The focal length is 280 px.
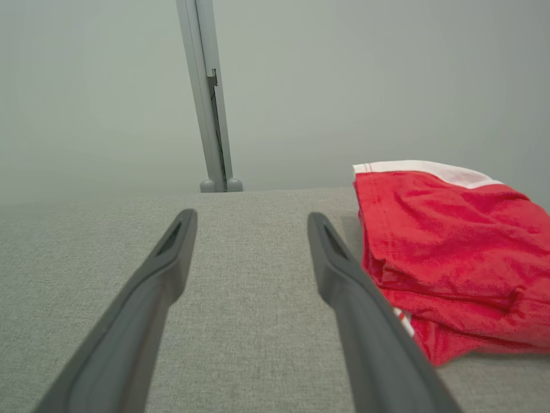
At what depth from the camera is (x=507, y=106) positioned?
23.47 inches

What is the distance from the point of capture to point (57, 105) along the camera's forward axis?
59.7 centimetres

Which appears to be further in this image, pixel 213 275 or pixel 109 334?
pixel 213 275

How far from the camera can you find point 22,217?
377mm

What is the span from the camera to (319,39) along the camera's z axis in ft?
1.758

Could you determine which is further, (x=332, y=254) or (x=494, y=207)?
(x=494, y=207)

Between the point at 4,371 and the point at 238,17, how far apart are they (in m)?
0.599

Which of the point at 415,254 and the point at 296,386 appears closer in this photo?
the point at 296,386

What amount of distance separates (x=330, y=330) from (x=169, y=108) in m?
0.572

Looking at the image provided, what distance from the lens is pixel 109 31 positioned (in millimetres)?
521

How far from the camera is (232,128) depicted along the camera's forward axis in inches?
24.94

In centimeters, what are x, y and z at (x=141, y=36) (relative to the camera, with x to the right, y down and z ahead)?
(-26.6, -33.9, 52.9)

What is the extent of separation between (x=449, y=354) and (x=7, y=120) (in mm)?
930

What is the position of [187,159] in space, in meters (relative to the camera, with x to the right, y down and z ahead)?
(-0.216, -0.116, 0.672)

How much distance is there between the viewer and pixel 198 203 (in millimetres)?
389

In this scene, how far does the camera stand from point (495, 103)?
0.594 m

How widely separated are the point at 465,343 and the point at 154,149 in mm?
668
